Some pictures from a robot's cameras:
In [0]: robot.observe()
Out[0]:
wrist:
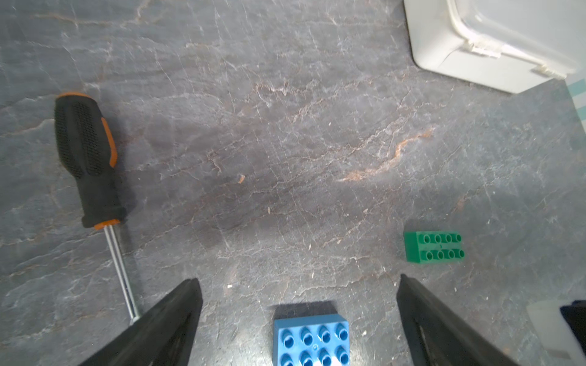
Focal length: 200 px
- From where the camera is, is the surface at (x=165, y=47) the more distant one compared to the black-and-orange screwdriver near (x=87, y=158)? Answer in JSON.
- {"answer": true}
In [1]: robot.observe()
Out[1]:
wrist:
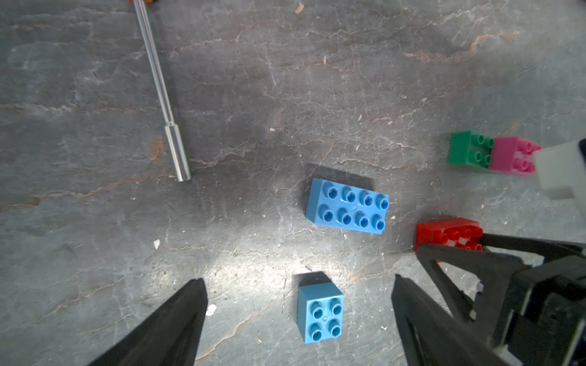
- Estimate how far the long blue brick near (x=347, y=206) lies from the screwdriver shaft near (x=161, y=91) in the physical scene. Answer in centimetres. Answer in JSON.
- {"answer_cm": 14.3}
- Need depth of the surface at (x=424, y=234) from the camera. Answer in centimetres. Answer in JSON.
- {"answer_cm": 20.2}
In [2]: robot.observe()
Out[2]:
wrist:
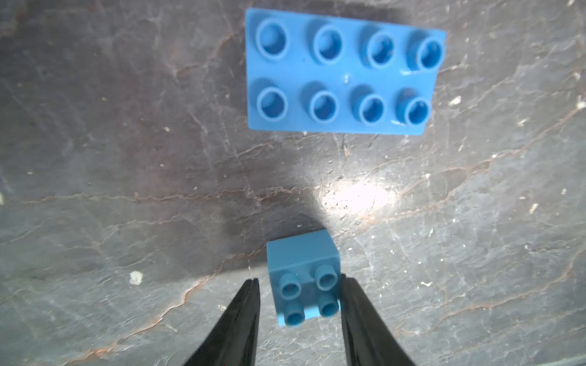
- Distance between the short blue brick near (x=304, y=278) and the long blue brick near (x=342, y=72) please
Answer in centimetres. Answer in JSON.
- {"answer_cm": 7.6}
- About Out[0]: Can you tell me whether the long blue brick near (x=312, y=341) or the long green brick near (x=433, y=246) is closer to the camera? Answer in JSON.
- {"answer": "long blue brick"}
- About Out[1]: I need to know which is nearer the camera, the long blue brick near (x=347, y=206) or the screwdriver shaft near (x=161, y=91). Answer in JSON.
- {"answer": "screwdriver shaft"}
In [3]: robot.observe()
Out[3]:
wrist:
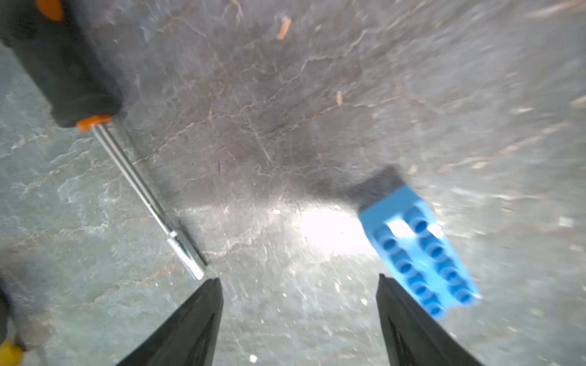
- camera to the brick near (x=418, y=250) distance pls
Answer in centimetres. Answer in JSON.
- {"answer_cm": 10.1}
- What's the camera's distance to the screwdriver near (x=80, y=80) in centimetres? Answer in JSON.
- {"answer_cm": 9.3}
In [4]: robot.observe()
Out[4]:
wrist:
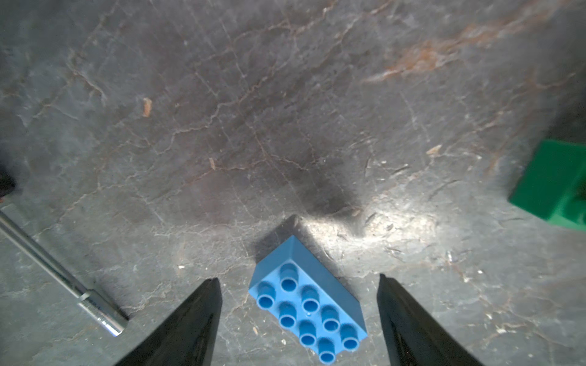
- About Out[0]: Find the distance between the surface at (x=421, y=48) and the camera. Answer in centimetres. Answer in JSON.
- {"answer_cm": 30.1}
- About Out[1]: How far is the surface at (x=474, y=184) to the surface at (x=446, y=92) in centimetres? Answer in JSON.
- {"answer_cm": 10.5}
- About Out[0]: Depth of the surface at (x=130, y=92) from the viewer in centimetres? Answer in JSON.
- {"answer_cm": 18.8}
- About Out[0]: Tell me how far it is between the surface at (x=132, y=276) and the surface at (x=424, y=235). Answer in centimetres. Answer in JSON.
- {"answer_cm": 27.5}
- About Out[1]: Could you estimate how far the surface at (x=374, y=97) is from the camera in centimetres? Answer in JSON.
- {"answer_cm": 18.4}
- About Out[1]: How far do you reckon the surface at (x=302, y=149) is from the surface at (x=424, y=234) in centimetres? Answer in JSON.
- {"answer_cm": 14.6}
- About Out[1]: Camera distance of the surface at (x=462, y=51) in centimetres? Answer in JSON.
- {"answer_cm": 21.6}
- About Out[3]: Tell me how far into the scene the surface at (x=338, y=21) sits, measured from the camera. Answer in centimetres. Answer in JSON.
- {"answer_cm": 9.2}
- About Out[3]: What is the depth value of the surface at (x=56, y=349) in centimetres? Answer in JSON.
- {"answer_cm": 19.1}
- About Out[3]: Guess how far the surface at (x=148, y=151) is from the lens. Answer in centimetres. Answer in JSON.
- {"answer_cm": 12.0}
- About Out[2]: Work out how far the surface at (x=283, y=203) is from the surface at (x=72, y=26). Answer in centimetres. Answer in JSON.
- {"answer_cm": 9.5}
